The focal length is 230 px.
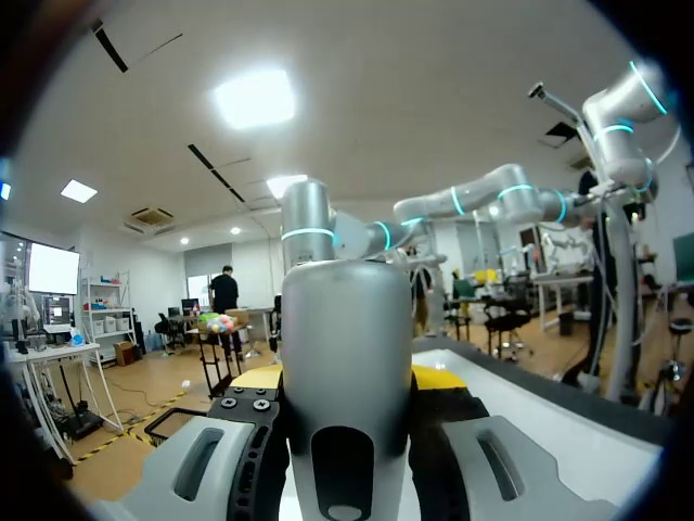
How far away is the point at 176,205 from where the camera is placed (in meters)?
2.818

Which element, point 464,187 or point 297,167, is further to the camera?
point 297,167

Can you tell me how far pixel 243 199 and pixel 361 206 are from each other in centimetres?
219.9

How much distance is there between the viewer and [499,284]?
3959mm

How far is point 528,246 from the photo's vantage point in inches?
163.13

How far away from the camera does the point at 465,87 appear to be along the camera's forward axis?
57.14 inches

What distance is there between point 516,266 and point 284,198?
5122 millimetres

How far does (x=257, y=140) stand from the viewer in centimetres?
202.8

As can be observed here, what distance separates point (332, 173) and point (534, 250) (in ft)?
15.484

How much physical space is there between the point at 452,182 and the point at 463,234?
1537mm

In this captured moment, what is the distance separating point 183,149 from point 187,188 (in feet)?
3.135

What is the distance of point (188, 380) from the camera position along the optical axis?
217.0cm

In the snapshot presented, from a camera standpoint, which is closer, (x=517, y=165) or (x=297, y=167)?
(x=517, y=165)

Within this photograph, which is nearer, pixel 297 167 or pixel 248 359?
pixel 297 167

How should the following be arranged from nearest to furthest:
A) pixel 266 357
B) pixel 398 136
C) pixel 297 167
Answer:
pixel 398 136, pixel 297 167, pixel 266 357

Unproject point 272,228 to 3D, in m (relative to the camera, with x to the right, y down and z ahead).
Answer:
(-1.725, -0.865, 4.738)

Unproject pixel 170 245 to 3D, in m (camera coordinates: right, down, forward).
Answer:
(-4.341, -0.539, 4.227)

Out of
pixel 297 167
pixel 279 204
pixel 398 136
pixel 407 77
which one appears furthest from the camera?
pixel 279 204

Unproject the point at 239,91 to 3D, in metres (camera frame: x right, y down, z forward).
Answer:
(-0.883, -1.379, 1.232)

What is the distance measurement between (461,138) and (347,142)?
56.76 inches

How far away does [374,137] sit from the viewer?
2336mm

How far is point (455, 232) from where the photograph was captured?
4.871m

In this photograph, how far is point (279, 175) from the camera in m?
2.879
